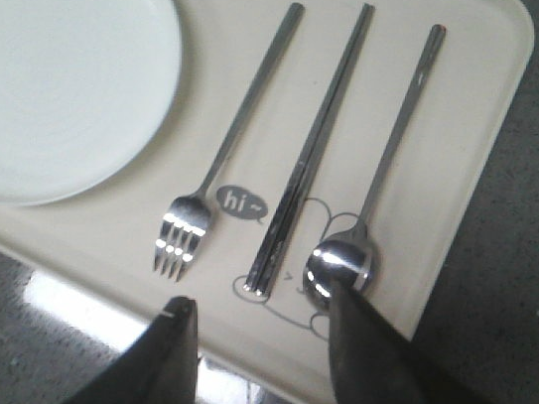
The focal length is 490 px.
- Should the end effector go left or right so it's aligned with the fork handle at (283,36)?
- right
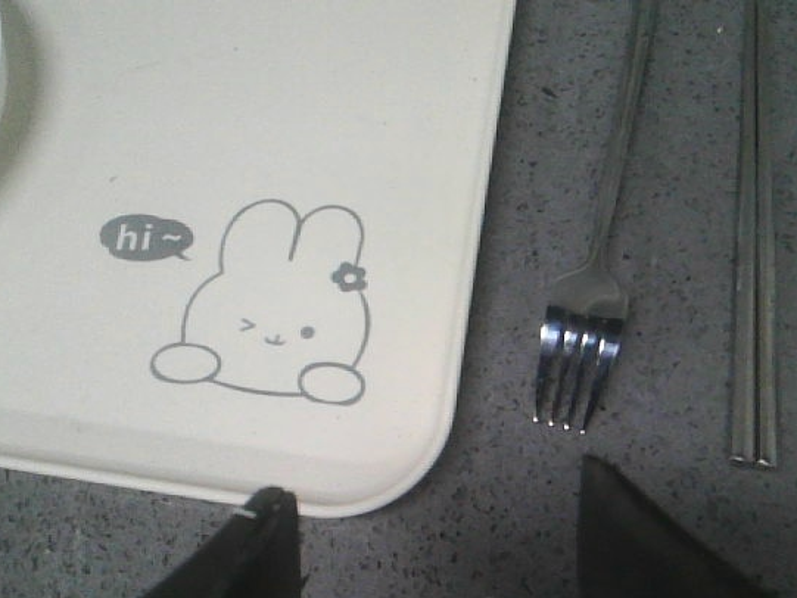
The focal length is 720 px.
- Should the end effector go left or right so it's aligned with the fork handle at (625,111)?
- right
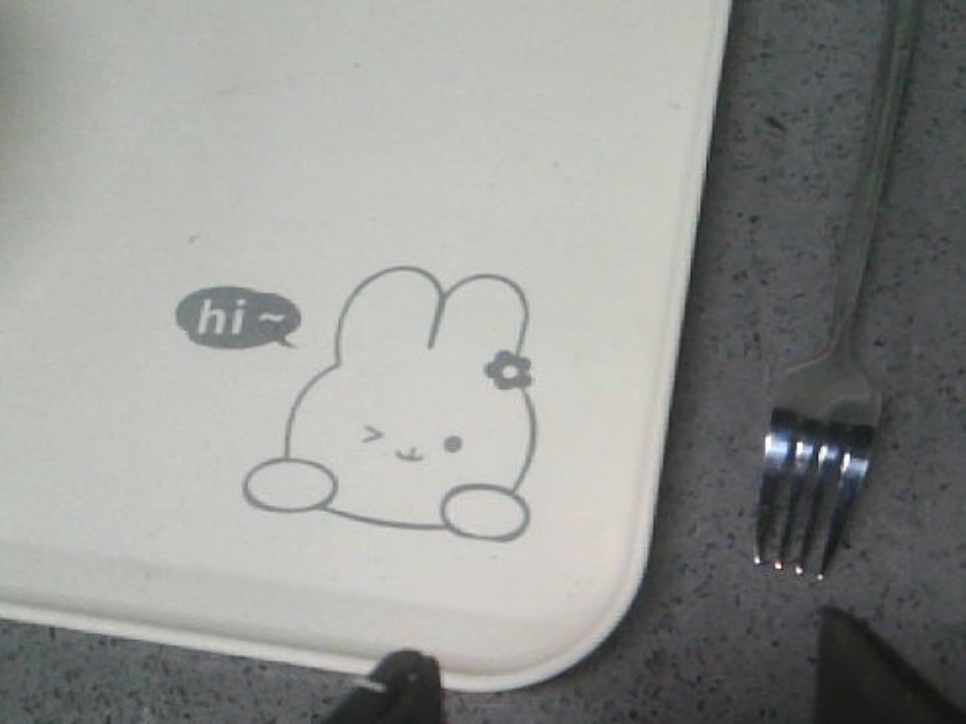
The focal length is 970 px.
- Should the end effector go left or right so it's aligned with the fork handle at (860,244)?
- right
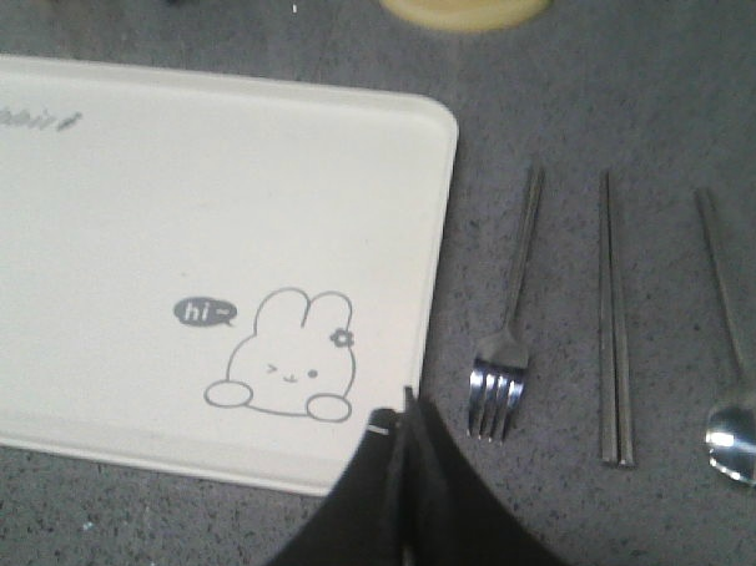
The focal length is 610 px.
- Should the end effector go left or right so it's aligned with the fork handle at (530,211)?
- right
